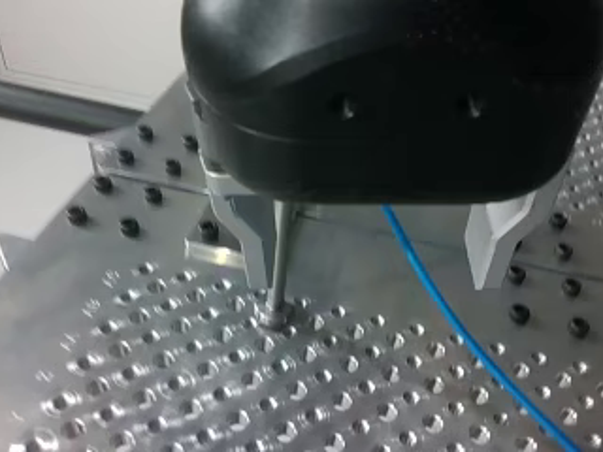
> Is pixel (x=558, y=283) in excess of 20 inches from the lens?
no
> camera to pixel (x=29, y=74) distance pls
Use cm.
175.6 centimetres
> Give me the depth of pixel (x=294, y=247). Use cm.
32.0 centimetres
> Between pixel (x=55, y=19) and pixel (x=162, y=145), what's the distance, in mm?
1468 millimetres
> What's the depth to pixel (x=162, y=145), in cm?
38.3 centimetres
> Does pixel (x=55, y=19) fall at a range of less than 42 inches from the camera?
no
